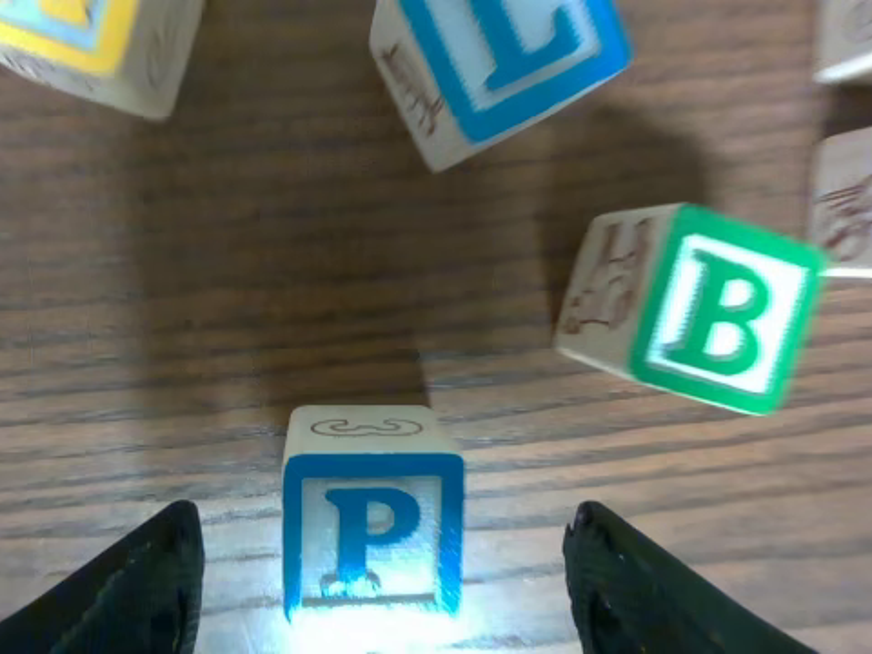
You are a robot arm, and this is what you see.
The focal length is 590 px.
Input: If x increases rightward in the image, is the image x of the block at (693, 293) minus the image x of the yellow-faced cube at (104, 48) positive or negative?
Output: positive
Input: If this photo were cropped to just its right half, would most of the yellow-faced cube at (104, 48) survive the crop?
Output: no
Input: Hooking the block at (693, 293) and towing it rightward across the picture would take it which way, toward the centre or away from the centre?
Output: away from the centre
